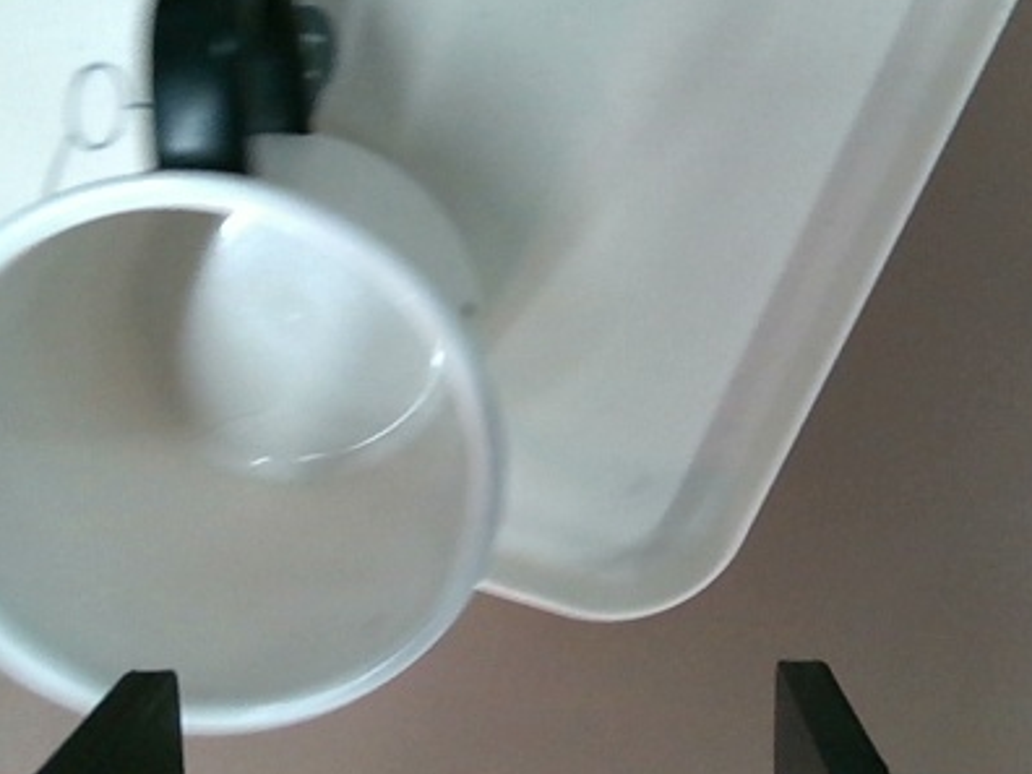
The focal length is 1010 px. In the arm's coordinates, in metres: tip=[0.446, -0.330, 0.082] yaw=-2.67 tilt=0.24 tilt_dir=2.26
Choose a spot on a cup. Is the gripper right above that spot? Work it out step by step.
Cup: at (188, 454)
Going straight down, the gripper lands at: (485, 438)
Offset right in the picture ≈ -0.062 m
Offset up in the picture ≈ 0.015 m
Picture right, in the arm's axes = (cos(yaw), sin(yaw)) = (cos(-2.67), sin(-2.67)) = (-0.891, -0.454)
Picture up, in the arm's axes = (-sin(yaw), cos(yaw)) = (0.454, -0.891)
Move = offset right * picture right + offset up * picture up = -0.062 * (-0.891, -0.454) + 0.015 * (0.454, -0.891) = (0.062, 0.015) m
Goal = tip + move = (0.446, -0.330) + (0.062, 0.015) = (0.508, -0.315) m
Length of the move = sqrt(0.062^2 + 0.015^2) = 0.064 m
Lined up (within 0.02 m)? 0.064 >= 0.02, so no
